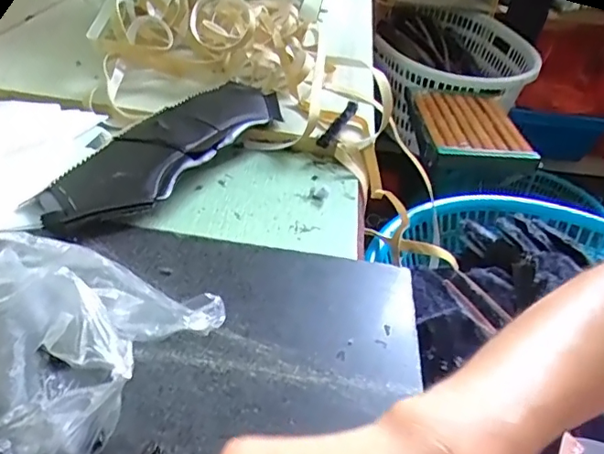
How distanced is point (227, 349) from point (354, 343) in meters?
0.089

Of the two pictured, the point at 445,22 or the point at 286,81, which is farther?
the point at 445,22

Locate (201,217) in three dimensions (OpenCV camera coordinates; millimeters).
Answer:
(-96, -9, 501)

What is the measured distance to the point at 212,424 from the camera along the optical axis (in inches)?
12.19

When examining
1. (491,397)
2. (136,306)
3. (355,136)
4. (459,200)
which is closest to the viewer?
(491,397)

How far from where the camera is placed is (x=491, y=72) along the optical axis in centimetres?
165.2

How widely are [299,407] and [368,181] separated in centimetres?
31.7

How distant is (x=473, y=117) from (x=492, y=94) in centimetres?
18.5

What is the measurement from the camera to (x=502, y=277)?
2.045 ft

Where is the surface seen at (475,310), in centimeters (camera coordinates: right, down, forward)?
(17.9, 8.6, 54.0)

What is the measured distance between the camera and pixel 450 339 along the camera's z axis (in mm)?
492

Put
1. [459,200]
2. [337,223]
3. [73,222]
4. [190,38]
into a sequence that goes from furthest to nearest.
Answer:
[459,200] → [190,38] → [337,223] → [73,222]

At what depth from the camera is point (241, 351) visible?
1.157 ft

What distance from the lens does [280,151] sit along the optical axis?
1.953 ft

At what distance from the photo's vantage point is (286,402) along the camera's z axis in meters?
0.327

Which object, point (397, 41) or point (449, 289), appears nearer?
point (449, 289)

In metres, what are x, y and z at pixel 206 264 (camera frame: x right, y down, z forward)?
(-0.075, 0.030, 0.413)

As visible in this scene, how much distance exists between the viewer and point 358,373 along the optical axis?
0.350 m

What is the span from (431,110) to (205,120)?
78.0cm

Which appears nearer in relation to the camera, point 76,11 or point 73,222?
point 73,222

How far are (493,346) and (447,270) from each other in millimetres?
317

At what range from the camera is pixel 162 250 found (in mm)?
423

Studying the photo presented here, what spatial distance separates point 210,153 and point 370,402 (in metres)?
0.287
